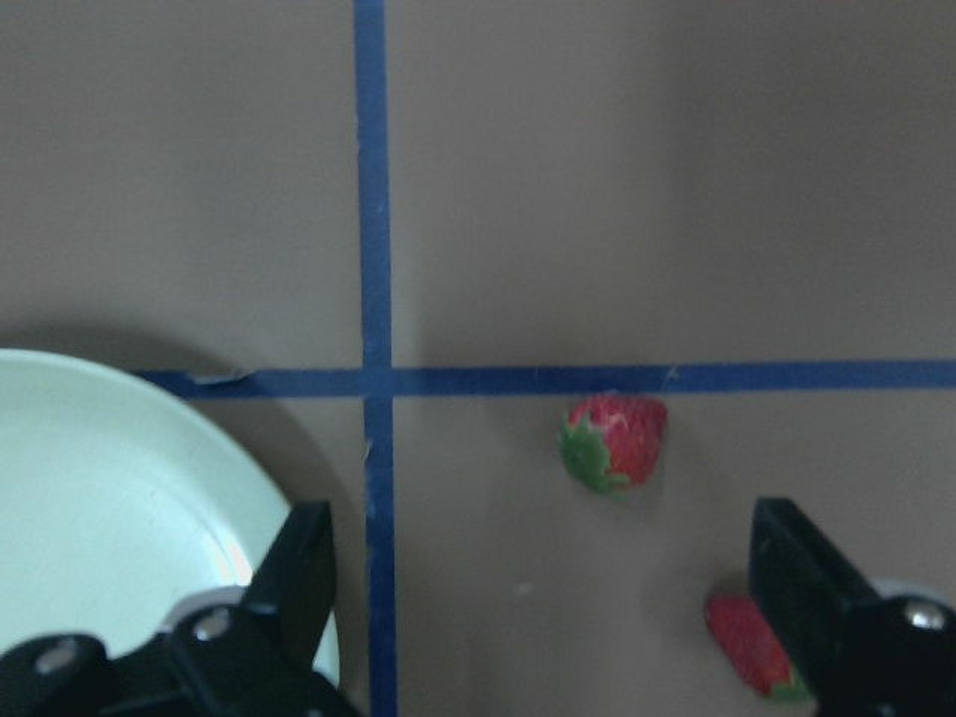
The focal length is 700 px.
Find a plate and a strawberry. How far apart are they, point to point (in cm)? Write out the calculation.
Plate: pixel (138, 508), depth ≈ 23.3 cm
Strawberry: pixel (613, 433), depth ≈ 20.7 cm
Offset in the image plane ≈ 15.6 cm
Depth offset = 23.3 - 20.7 = 2.6 cm
Total distance = √(offset in the image plane² + depth offset²) = √(15.6² + 2.6²) = 15.8 cm
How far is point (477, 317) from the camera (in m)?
0.231
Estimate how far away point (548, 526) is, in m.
0.240
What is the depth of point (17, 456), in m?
0.230
